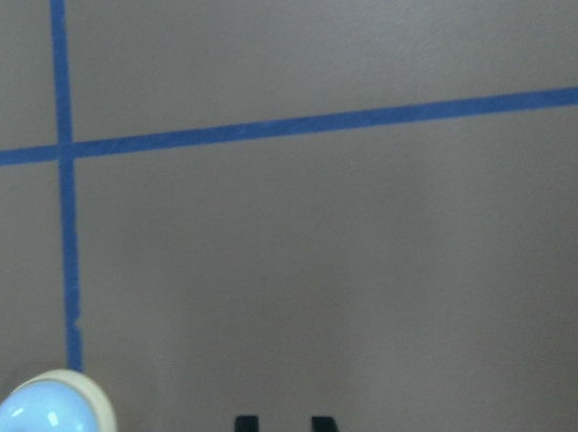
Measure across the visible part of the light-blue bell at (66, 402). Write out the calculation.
True span: about 6.2 cm
Opposite edges: (2, 402), (109, 402)
Span in the image = 109 - 2 = 107 px
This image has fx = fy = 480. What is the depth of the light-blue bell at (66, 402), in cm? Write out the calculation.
Distance = focal length * true span / span in the image = 480 * 6.2 / 107 = 27.8 cm
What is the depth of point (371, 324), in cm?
26.7
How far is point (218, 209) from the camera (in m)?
0.281
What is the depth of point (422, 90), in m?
0.272
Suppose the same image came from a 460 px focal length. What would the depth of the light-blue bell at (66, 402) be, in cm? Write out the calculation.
Distance = focal length * true span / span in the image = 460 * 6.2 / 107 = 26.7 cm
